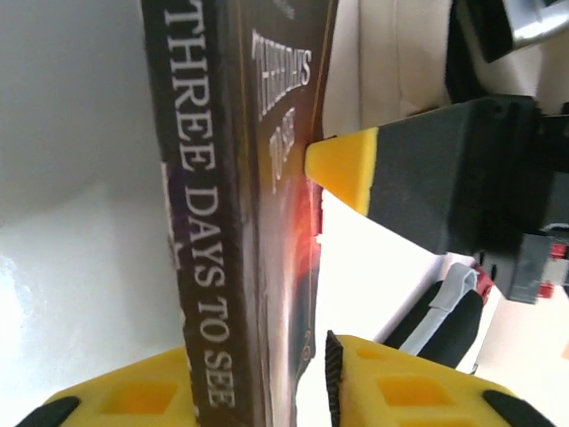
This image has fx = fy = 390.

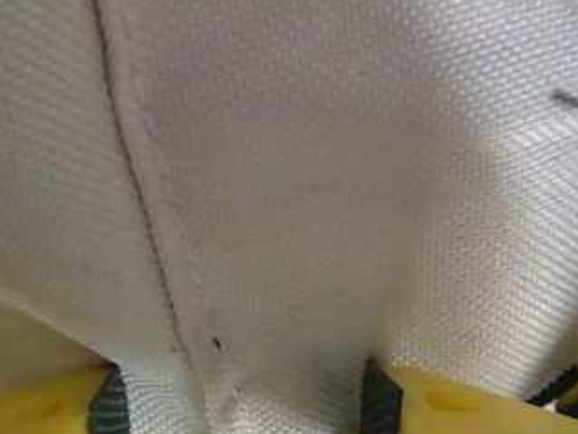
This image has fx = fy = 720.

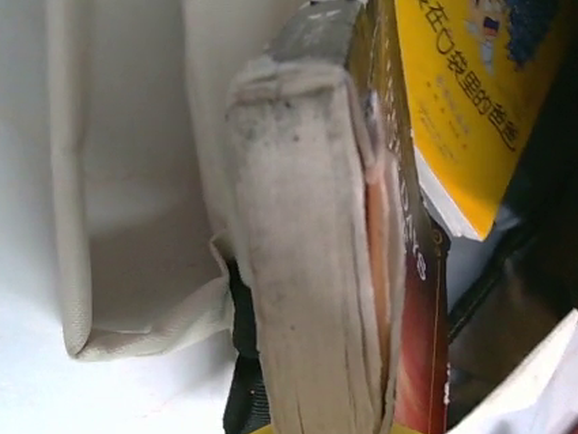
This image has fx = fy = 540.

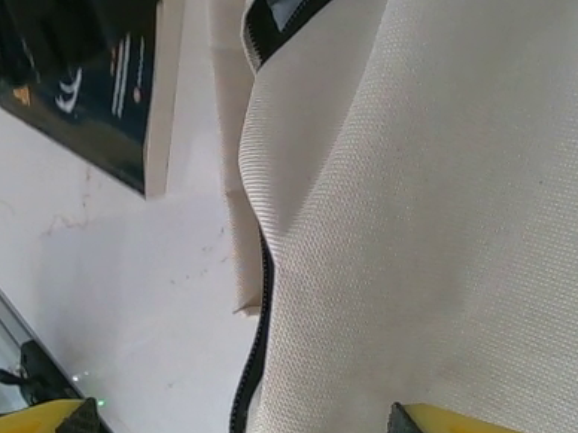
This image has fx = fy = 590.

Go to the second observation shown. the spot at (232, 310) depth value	0.089 metres
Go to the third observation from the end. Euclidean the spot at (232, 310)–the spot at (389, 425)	0.022 metres
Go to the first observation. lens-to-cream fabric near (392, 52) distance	0.188 metres
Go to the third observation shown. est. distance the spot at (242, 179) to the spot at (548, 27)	0.343 metres
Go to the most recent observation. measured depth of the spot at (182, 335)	0.363 metres
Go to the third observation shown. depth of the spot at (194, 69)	0.211 metres
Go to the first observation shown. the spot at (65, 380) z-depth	0.134 metres
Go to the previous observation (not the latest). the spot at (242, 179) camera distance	0.055 metres
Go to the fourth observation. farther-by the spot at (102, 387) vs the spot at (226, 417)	0.104 metres
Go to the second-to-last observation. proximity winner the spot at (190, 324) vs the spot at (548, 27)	the spot at (190, 324)
